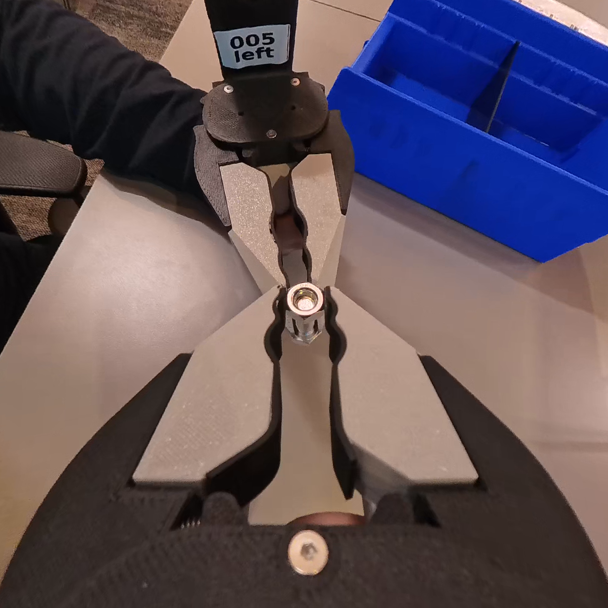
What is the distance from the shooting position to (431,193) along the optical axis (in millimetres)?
353

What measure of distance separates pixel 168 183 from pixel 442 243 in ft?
0.916

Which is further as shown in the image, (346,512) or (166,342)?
(166,342)

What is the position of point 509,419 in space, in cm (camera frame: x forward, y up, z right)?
(29.0, -10.4, 18.2)

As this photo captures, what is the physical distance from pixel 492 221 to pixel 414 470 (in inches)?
13.82

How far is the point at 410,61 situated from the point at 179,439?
52.0 cm

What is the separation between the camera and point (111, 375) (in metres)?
0.256

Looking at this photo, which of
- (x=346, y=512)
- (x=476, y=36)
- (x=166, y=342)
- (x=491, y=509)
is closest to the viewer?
(x=491, y=509)

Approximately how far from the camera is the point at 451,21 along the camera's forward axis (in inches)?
15.50

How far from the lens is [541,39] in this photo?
14.78 inches

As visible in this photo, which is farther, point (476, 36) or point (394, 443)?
point (476, 36)

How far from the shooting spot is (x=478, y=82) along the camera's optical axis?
1.396 feet

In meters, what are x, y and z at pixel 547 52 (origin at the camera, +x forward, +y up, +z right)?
(0.381, 0.272, 0.266)

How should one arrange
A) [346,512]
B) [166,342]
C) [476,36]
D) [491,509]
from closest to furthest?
[491,509]
[346,512]
[166,342]
[476,36]

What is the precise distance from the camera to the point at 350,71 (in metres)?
0.281

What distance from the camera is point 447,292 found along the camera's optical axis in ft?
1.097

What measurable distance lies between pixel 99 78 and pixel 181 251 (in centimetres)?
14.3

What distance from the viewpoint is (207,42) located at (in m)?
0.422

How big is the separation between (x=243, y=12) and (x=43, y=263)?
0.425m

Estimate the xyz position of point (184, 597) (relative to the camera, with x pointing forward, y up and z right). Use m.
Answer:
(0.043, -0.040, -0.016)

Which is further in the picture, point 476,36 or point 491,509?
point 476,36

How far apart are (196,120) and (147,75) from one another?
5.0 centimetres

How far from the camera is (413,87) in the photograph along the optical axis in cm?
45.1
